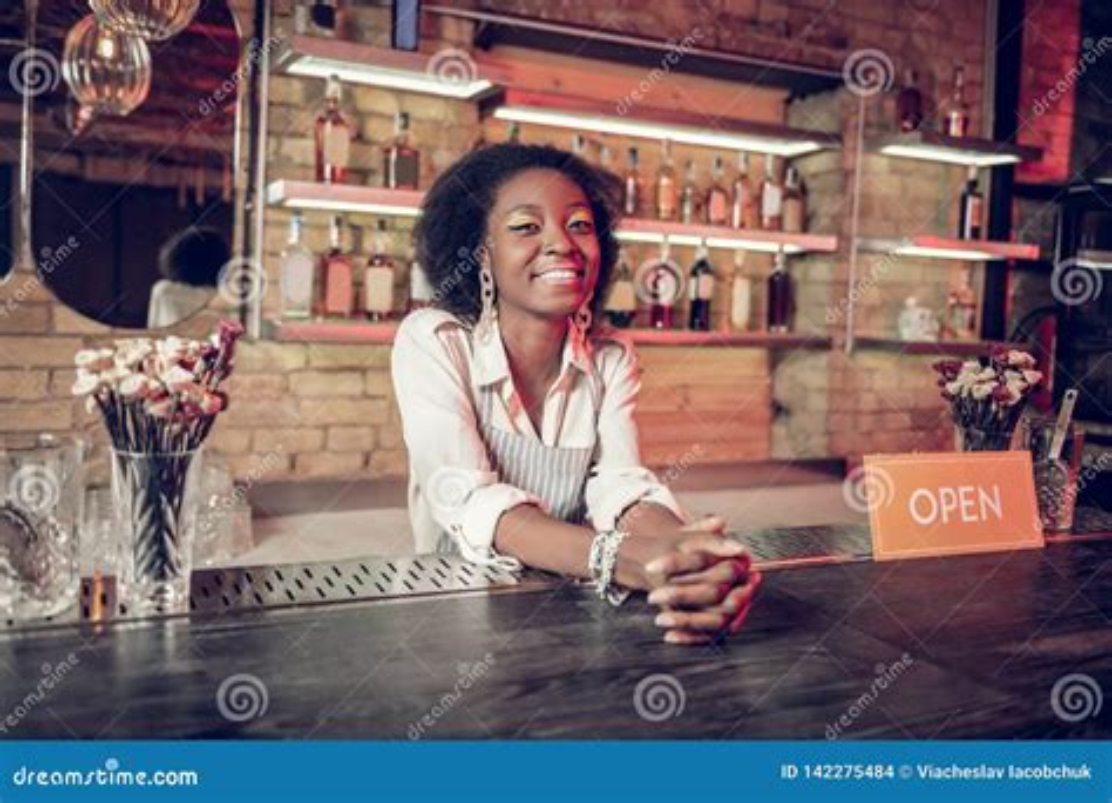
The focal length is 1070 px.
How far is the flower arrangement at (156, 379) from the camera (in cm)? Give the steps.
Endpoints: (72, 393), (227, 393)
True span ≈ 13.9 cm
Apparent span = 227 − 72 = 155 px
Depth = focal length × true span ÷ apparent span = 1070 × 13.9 ÷ 155 = 96.0 cm
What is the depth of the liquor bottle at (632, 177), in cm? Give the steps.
Endpoints: (633, 146), (633, 216)
True span ≈ 22.4 cm
Apparent span = 216 − 146 = 70 px
Depth = focal length × true span ÷ apparent span = 1070 × 22.4 ÷ 70 = 342.4 cm
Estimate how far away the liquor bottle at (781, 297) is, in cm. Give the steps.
Endpoints: (780, 252), (779, 331)
True span ≈ 28.3 cm
Apparent span = √((780 − 779)² + (331 − 252)²) = 79 px
Depth = focal length × true span ÷ apparent span = 1070 × 28.3 ÷ 79 = 383.3 cm
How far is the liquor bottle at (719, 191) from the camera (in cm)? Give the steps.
Endpoints: (717, 156), (717, 225)
True span ≈ 23.1 cm
Apparent span = 225 − 156 = 69 px
Depth = focal length × true span ÷ apparent span = 1070 × 23.1 ÷ 69 = 358.2 cm
